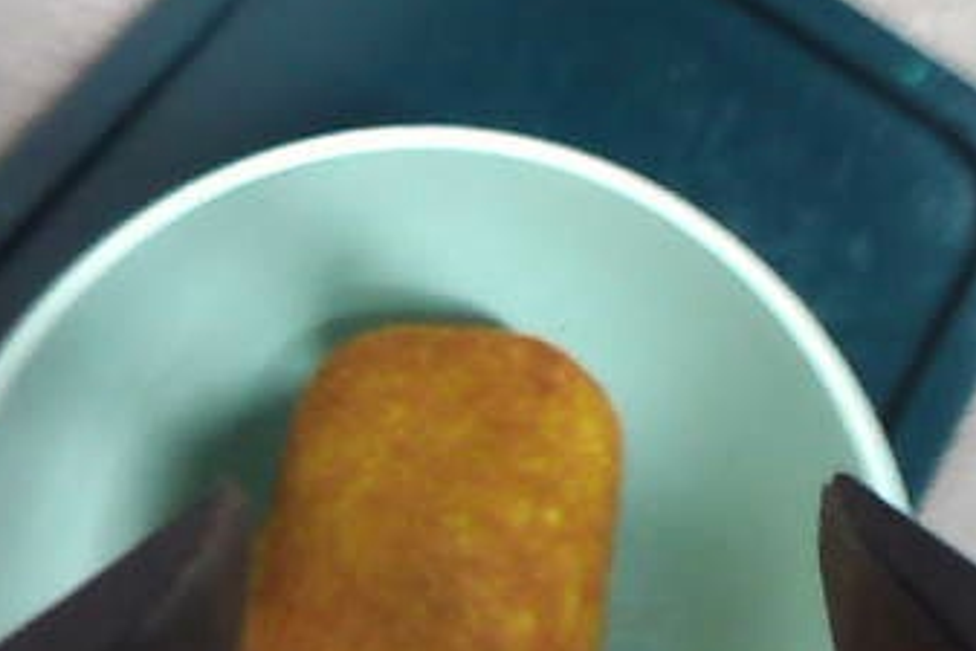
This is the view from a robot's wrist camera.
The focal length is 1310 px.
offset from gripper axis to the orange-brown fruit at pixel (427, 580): Left 1.6 cm, down 3.3 cm.
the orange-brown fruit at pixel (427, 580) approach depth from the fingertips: 3.6 cm.
